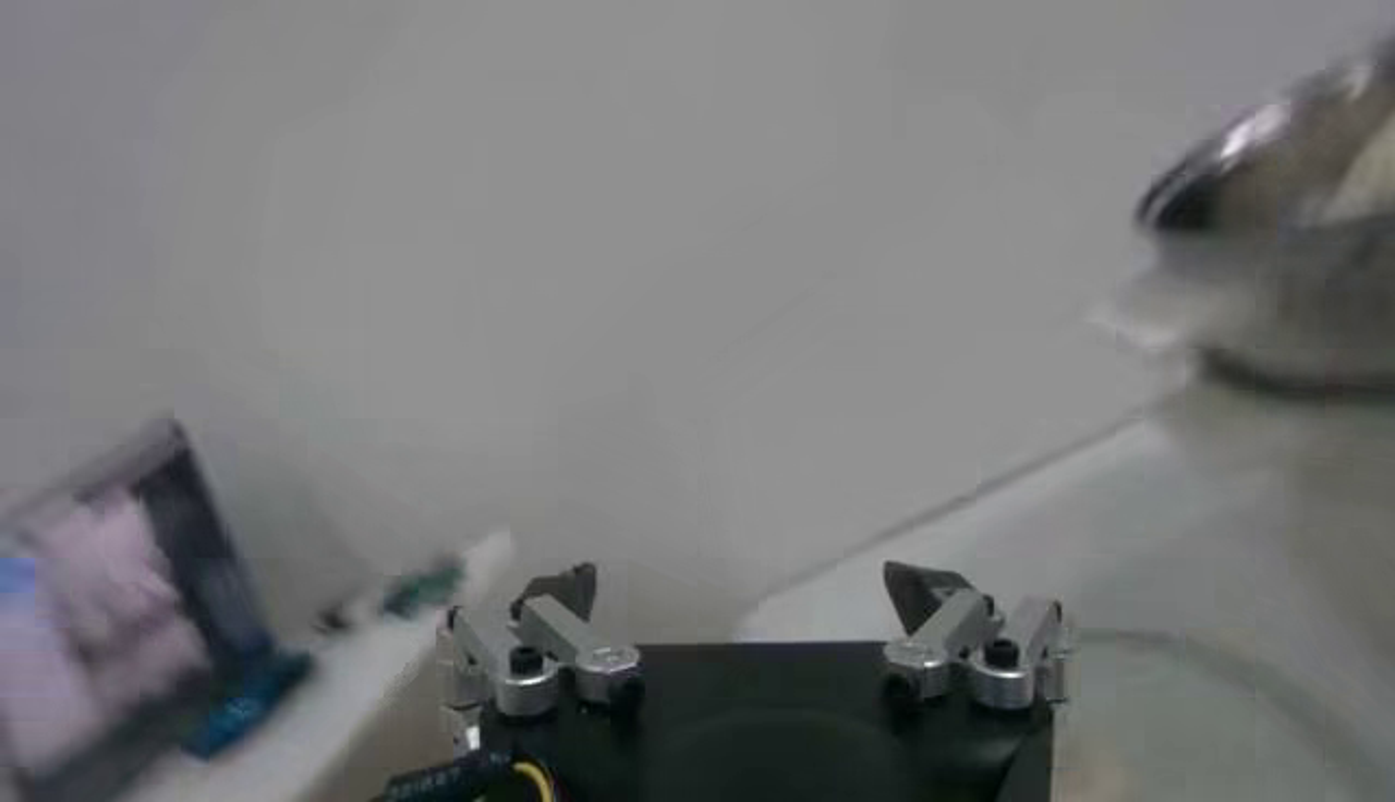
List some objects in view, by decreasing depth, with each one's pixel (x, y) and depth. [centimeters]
- blue object: [273, 678], 47.9 cm
- metal bowl: [1247, 221], 38.0 cm

